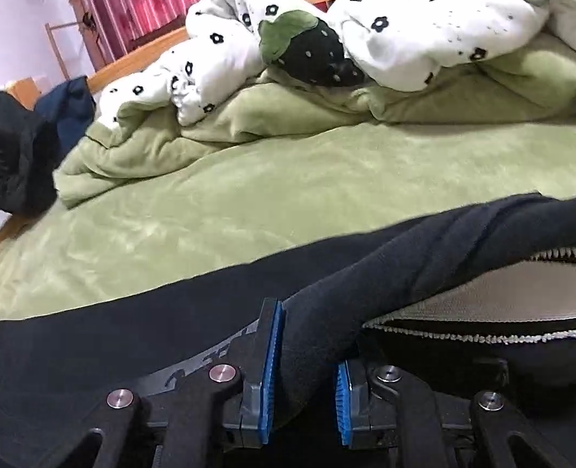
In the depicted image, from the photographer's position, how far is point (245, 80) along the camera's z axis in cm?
54.4

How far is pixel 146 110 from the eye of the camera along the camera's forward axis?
57.2cm

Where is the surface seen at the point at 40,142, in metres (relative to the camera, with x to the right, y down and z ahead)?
(-0.698, -0.248, 0.725)

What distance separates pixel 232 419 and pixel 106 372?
27.6 centimetres

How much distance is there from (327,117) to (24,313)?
0.600m

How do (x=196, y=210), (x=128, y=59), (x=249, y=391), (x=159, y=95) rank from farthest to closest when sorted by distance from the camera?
(x=128, y=59) > (x=159, y=95) > (x=196, y=210) > (x=249, y=391)

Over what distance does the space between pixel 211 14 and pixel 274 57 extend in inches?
6.86

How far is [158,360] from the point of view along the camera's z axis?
263 mm

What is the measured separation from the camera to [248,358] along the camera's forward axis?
0.088 meters

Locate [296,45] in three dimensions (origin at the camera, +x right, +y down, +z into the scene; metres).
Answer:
(0.010, -0.292, 0.461)

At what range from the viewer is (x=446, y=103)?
1.385 feet

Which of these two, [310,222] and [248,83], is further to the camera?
[248,83]

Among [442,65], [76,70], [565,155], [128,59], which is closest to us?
[565,155]

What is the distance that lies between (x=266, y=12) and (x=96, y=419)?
58.5cm

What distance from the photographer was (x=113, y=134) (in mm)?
607

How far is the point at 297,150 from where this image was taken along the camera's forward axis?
1.645ft

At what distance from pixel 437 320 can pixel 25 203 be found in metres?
0.959

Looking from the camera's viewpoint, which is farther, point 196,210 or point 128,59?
point 128,59

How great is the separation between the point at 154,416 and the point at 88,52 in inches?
107.45

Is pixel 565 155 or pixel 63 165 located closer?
pixel 565 155

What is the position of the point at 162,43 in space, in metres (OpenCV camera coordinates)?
(-0.344, -0.505, 0.745)

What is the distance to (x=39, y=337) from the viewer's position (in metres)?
0.340

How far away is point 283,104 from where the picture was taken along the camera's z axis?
52.0 centimetres
